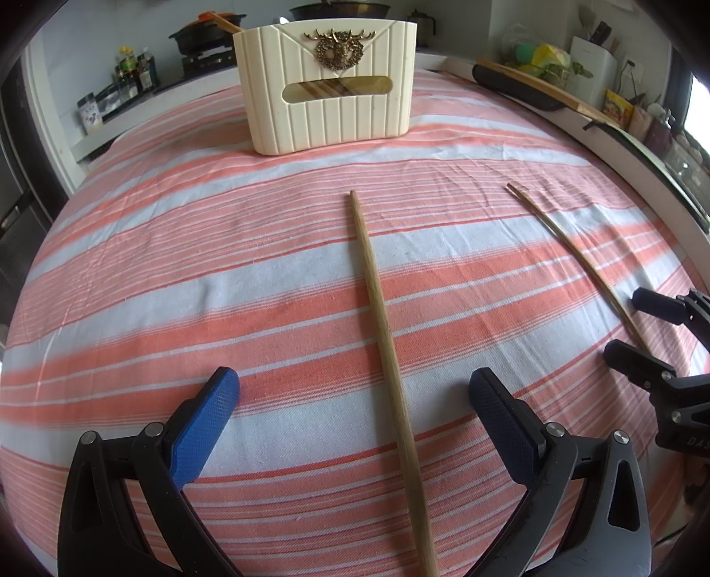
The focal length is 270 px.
I want to know how far the orange-and-white striped cloth at (177, 266) is from the camera. Roughly is fine.
Answer: about 146 millimetres
If I'm looking through this camera, how far away is the cream utensil box at (328, 84)? Roughly is fine.
Answer: about 177 millimetres
From this vantage point, how far off is pixel (547, 402)? Roughly is fine.
Answer: about 97 millimetres
